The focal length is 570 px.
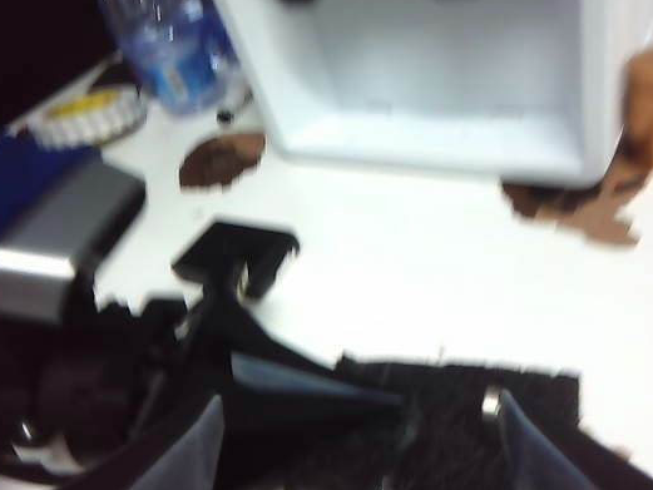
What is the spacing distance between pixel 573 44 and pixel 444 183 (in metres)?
0.117

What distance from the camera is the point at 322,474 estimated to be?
217 mm

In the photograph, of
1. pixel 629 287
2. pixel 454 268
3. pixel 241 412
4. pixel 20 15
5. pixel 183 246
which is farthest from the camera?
pixel 20 15

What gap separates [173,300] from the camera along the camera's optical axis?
0.240 m

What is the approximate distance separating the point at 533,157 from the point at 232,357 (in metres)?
0.228

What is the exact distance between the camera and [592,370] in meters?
0.252

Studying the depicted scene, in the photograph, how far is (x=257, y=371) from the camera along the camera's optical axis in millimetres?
224

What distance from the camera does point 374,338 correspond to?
0.994 ft

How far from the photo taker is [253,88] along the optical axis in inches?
17.09

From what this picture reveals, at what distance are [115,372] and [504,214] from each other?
0.240 meters

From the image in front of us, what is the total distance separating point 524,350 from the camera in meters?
0.271

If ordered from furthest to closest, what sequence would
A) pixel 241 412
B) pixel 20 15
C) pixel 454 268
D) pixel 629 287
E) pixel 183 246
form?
1. pixel 20 15
2. pixel 183 246
3. pixel 454 268
4. pixel 629 287
5. pixel 241 412

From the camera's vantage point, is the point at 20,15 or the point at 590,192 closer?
the point at 590,192

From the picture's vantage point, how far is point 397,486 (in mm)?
205

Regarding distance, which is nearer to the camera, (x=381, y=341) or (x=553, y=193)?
(x=381, y=341)

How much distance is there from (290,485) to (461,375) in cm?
8.1

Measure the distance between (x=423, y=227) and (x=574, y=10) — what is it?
14.5cm

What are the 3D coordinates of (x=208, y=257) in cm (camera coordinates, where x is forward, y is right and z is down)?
(36.8, -7.5, 0.8)

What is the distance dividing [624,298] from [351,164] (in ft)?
0.732

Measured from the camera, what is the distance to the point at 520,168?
1.157 ft

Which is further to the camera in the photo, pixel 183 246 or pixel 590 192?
pixel 183 246

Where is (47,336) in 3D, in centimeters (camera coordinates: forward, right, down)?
(21.0, -10.0, 3.3)

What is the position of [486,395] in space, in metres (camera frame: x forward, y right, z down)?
(0.216, 0.062, 0.058)
